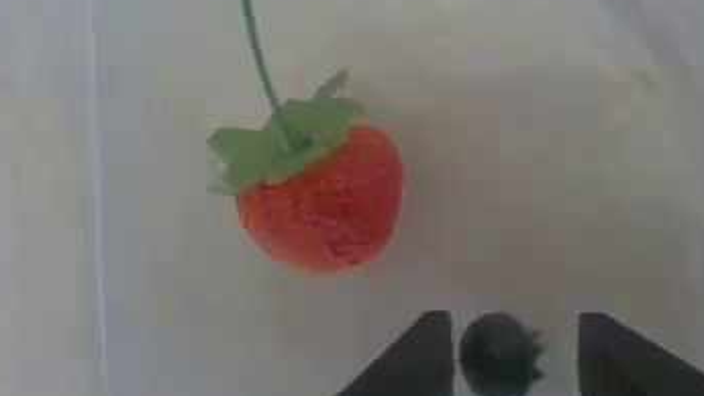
Depth reading at the red strawberry @ (321, 194)? 0.112 meters
Find the distance between the dark berry @ (500, 356) and the camera. 0.118 meters
I wonder if point (635, 141) is further away from the camera than point (19, 266). Write 1 for yes and 0 for no. 0
Tell me the distance between the dark berry @ (500, 356) and point (380, 239). 0.031 meters
camera distance: point (407, 354) less than point (590, 245)? Write 1 for yes and 0 for no. 1
Guess how far point (376, 352) is from the lens. 0.127 meters
From this vantage point, how far off is point (380, 239)? 0.117 meters
From this vantage point, how far off is point (556, 162)? 0.115 meters
